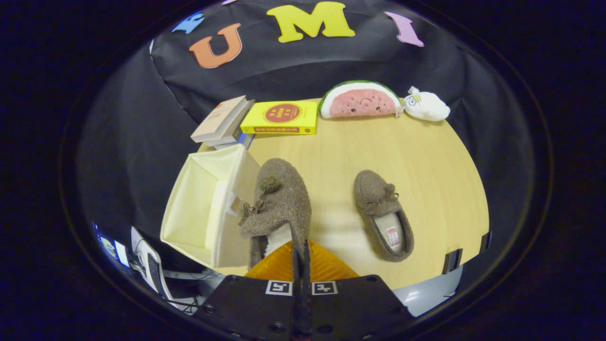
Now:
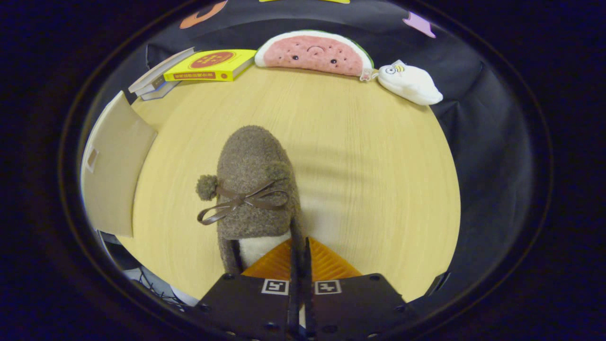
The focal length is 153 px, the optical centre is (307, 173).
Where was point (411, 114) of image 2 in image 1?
[433, 131]
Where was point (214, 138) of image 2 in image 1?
[337, 177]
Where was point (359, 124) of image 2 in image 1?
[409, 151]
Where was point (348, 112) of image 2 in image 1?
[401, 146]
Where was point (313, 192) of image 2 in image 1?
[404, 194]
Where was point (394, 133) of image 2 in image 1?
[428, 151]
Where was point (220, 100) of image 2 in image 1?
[320, 150]
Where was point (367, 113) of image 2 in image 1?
[410, 143]
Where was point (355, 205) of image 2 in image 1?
[423, 196]
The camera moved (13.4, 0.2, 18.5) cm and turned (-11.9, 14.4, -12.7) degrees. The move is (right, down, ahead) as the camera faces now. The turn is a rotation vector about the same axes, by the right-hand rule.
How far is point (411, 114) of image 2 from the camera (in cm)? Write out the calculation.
Match in image 1: (433, 131)
Lens distortion: too large to triangulate
Depth ≈ 30.1 cm
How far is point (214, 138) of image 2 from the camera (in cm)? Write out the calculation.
Match in image 1: (337, 177)
Lens distortion: too large to triangulate
Depth ≈ 20.9 cm
